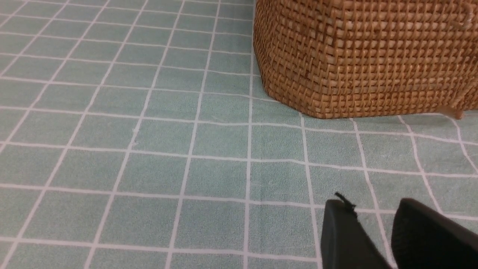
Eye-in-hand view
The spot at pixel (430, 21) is 9.5 centimetres above the table.
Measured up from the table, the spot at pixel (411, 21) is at 9.5 centimetres.
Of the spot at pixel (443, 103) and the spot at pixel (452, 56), the spot at pixel (443, 103) is lower.
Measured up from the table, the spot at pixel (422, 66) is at 5.7 centimetres.
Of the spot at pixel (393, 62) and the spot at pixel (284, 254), the spot at pixel (284, 254) is lower.
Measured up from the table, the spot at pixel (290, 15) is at 8.3 centimetres.
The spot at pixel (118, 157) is 0.0 centimetres above the table.
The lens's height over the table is 20.5 centimetres.
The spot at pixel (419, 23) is 9.3 centimetres above the table.
